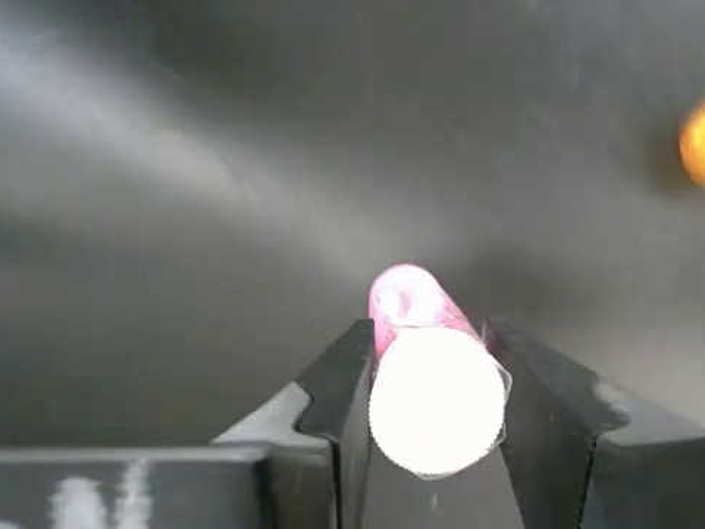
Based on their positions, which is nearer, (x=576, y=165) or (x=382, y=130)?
(x=576, y=165)

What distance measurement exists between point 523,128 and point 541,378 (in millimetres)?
201

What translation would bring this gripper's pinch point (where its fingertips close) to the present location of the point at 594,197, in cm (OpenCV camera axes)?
(10.2, -5.1, 12.2)

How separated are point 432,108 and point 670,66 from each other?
119 mm

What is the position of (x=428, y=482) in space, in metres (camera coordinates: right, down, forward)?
(0.043, 0.122, 0.264)

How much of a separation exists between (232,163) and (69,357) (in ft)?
0.623

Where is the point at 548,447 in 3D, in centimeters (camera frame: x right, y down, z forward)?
(2.9, 2.7, 6.9)

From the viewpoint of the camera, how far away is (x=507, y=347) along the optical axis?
0.282 ft

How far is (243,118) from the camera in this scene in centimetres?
30.5

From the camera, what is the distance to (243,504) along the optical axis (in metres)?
0.035

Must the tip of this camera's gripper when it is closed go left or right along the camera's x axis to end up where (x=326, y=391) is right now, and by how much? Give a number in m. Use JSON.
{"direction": "left", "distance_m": 0.024}

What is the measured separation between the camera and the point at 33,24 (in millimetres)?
366

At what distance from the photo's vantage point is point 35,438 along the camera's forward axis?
0.373 metres

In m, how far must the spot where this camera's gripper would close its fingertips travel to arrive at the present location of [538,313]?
0.154

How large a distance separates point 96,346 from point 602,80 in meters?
0.361

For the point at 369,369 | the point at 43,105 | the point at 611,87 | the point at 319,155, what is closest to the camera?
the point at 369,369

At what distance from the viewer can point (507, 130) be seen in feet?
0.806

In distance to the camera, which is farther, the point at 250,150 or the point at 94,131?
the point at 94,131

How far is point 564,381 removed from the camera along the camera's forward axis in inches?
2.79

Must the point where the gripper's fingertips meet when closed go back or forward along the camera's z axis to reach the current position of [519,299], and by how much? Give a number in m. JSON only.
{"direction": "forward", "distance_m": 0.137}

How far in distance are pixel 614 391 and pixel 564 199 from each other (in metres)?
0.190

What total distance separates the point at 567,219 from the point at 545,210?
0.039 ft

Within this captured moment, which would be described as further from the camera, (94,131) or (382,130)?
(94,131)

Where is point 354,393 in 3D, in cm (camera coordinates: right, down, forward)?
(0.0, 1.9, 7.2)

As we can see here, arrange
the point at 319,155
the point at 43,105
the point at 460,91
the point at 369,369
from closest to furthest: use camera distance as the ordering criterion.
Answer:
the point at 369,369 → the point at 460,91 → the point at 319,155 → the point at 43,105

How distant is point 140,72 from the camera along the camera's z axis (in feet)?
1.094

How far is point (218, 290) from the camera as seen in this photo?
31.4 centimetres
